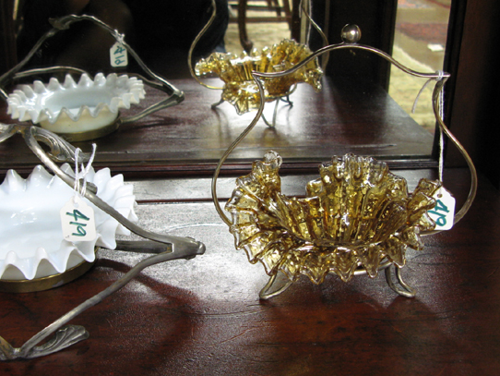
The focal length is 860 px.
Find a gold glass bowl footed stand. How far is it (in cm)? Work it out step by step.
Location: (335, 206)
Edges: (235, 243), (470, 158)
Apparent size = √((470 − 235)² + (243 − 158)²) = 250 px
Real size ≈ 19.5 cm
Depth = focal length × real size / apparent size = 860 × 19.5 / 250 = 67.1 cm
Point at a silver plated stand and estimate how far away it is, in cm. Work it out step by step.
Location: (442, 128)
Edges: (283, 291), (381, 51)
Apparent size = √((381 − 283)² + (291 − 51)²) = 259 px
Real size ≈ 19.5 cm
Depth = focal length × real size / apparent size = 860 × 19.5 / 259 = 64.7 cm
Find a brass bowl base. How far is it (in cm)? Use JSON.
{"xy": [35, 282], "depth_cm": 69.3}
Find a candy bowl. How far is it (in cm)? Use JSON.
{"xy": [18, 230], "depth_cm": 75.3}
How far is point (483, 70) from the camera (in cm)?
86.9
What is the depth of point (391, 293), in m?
0.683
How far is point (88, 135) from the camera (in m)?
0.957
